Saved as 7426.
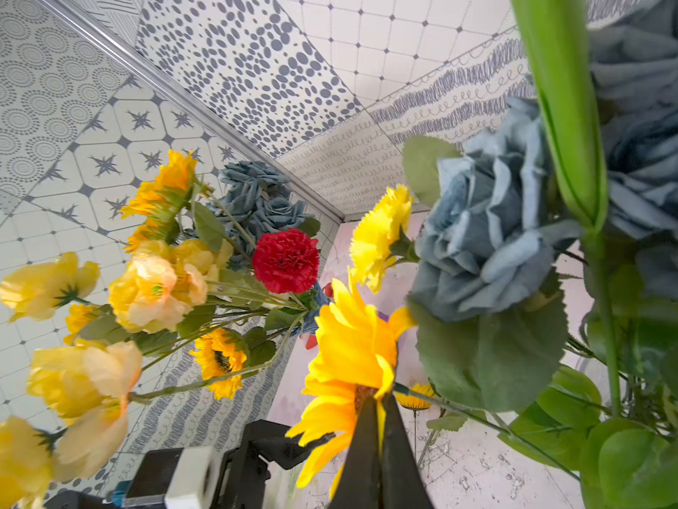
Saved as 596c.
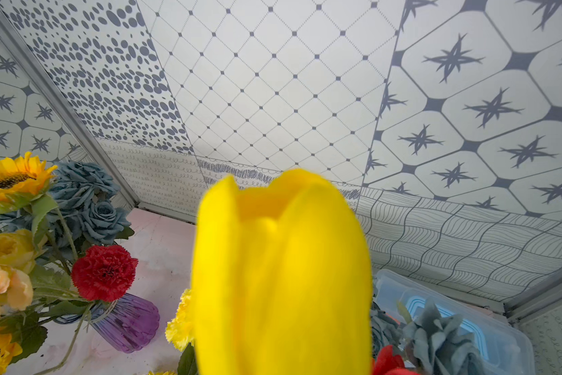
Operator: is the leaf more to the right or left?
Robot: left
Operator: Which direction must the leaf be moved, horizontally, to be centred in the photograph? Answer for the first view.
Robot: right
